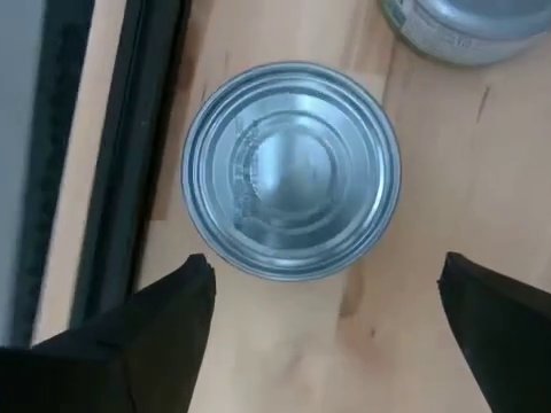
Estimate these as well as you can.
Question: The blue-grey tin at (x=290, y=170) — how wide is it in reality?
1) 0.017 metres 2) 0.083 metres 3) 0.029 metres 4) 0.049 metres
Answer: 2) 0.083 metres

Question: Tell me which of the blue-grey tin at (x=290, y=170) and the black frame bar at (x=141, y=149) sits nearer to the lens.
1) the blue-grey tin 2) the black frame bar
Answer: 1) the blue-grey tin

